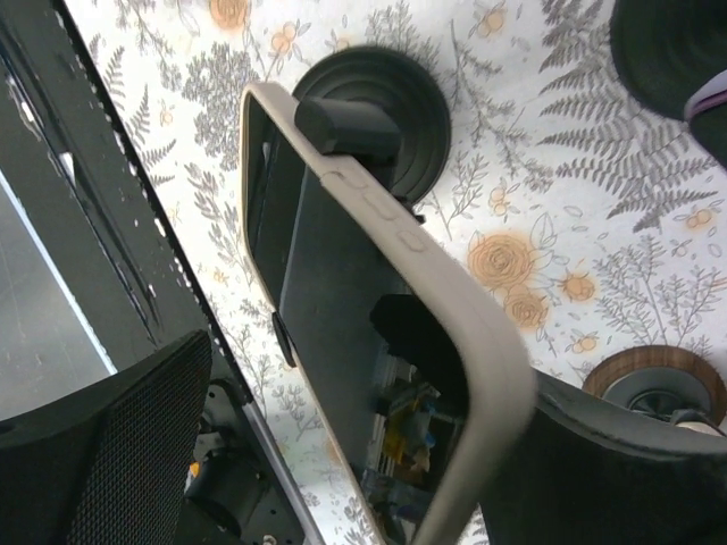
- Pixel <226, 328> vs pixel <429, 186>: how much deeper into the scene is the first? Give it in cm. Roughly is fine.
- approximately 9 centimeters
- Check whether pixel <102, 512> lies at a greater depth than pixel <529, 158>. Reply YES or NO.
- NO
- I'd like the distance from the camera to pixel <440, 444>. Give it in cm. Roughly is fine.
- approximately 9 centimeters
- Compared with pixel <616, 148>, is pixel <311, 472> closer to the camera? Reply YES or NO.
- NO
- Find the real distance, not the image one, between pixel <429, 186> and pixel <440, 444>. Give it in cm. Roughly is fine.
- approximately 25 centimeters
